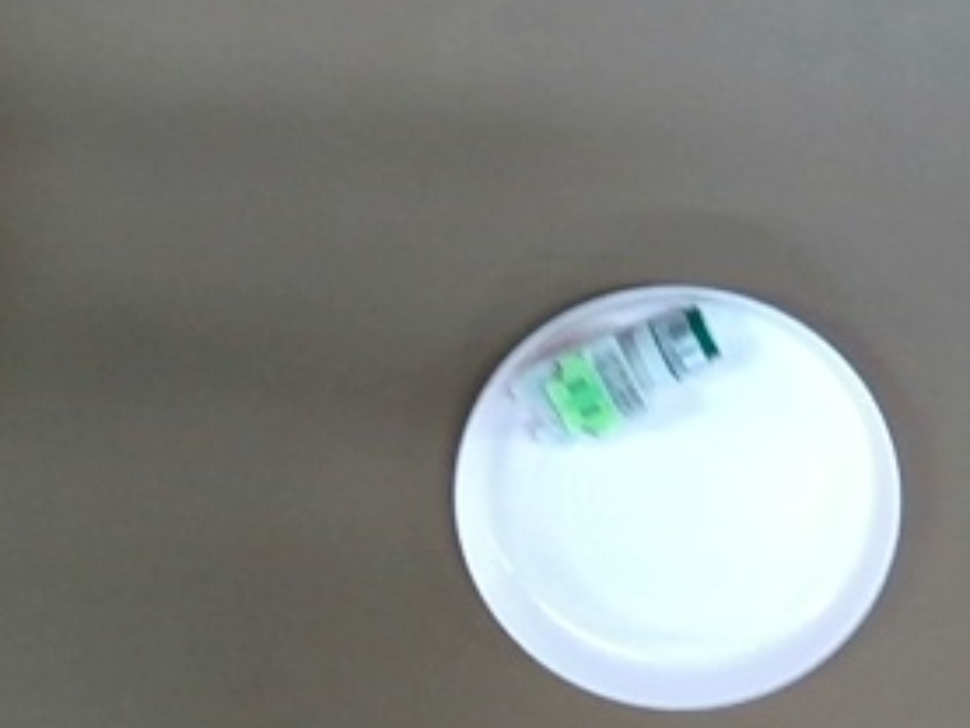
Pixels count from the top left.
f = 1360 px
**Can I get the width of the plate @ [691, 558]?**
Roughly 18.4 cm.

